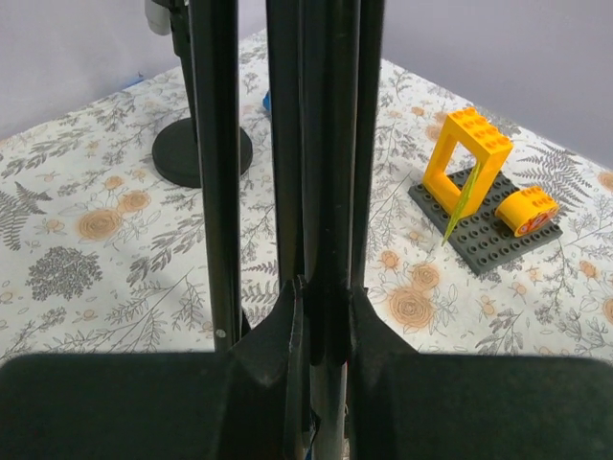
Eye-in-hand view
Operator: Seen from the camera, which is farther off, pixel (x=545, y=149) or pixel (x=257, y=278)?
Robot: pixel (x=545, y=149)
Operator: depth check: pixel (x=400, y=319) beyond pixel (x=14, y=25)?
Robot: No.
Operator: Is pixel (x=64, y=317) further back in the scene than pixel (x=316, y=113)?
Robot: Yes.
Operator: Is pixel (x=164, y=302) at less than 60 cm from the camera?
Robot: Yes.
